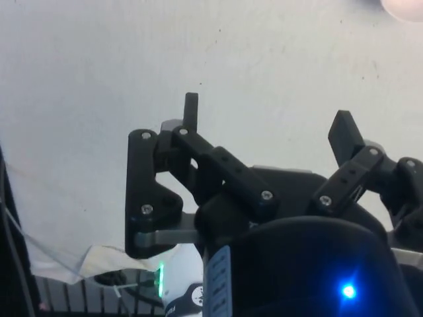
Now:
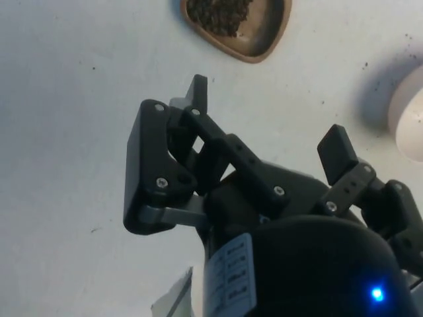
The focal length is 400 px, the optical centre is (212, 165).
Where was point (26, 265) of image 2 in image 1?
[108, 174]
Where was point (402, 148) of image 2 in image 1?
[396, 14]
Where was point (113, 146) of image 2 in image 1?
[147, 60]
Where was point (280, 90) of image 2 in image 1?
out of view
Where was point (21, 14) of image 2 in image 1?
out of view
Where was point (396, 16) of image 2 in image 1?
out of view
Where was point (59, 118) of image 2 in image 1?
[102, 41]
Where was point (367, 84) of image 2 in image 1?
out of view
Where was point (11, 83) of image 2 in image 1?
[63, 17]
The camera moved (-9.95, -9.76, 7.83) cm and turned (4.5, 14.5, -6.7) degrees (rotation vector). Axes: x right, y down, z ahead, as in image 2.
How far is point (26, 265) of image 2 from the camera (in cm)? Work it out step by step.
Same point in image 1: (108, 174)
Lens distortion: small
Corrected for the turn = (108, 174) rotated by (-4.5, -14.5, 6.7) degrees = (-13, 188)
Shift in y = 188 - 265 = -77 px
Pixels from centre = 188 - 165 = 23 px
Depth = (focal length * move down - pixels from centre * move ahead) / shift = (400 * (-9.76) - 23 * 7.83) / (-77) = (-3904 - 180.09) / (-77) = -4084.09 / (-77) = 53.0 cm
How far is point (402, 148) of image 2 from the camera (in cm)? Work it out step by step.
Same point in image 1: (396, 14)
Lens distortion: small
Corrected for the turn = (396, 14) rotated by (-4.5, -14.5, 6.7) degrees = (294, 74)
Shift in x = 294 - 402 = -108 px
Pixels from centre = 294 - 212 = 82 px
Depth = (focal length * move right - pixels from centre * move ahead) / shift = (400 * (-9.95) - 82 * 7.83) / (-108) = (-3980 - 642.06) / (-108) = -4622.06 / (-108) = 42.8 cm
